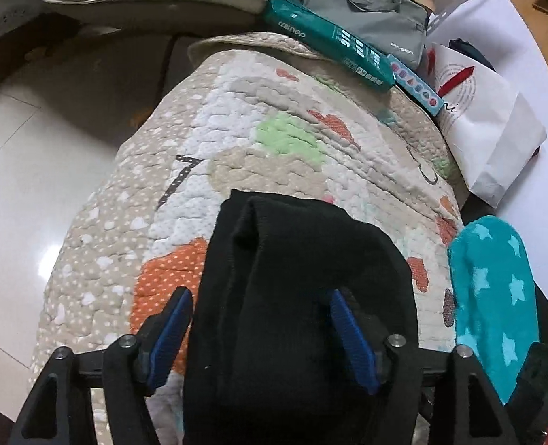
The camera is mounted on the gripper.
- shallower of pixel (387, 180) and pixel (436, 374): Pixel (436, 374).
- farthest of pixel (84, 74) and pixel (273, 157): Pixel (84, 74).
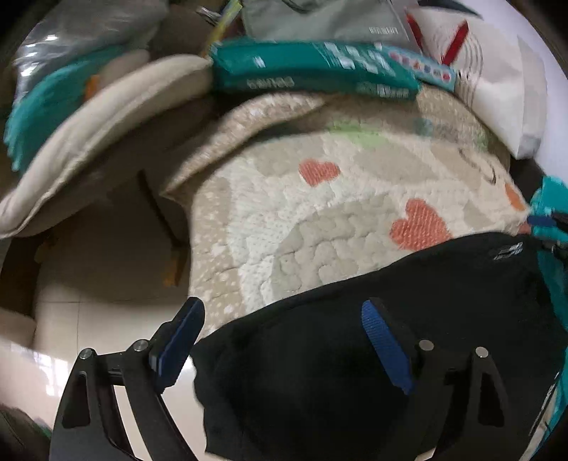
- shallower of pixel (248, 349) and pixel (443, 368): Pixel (443, 368).
- farthest of pixel (283, 262) and pixel (161, 319): Pixel (161, 319).
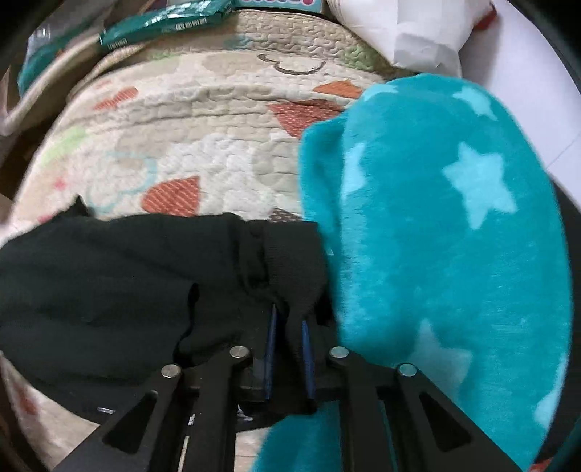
- shallower of pixel (166, 310) and pixel (249, 214): Pixel (166, 310).
- farthest of pixel (271, 282) and pixel (116, 188): Pixel (116, 188).
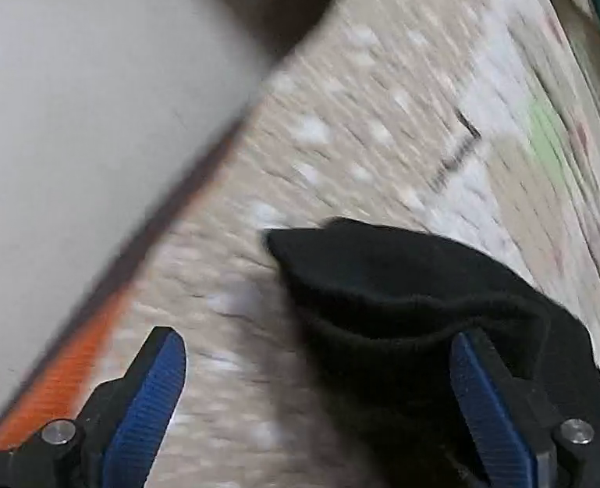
- shallower of pixel (528, 461) and pixel (324, 381): Pixel (528, 461).
- farthest of pixel (459, 125) and pixel (288, 5): Pixel (288, 5).
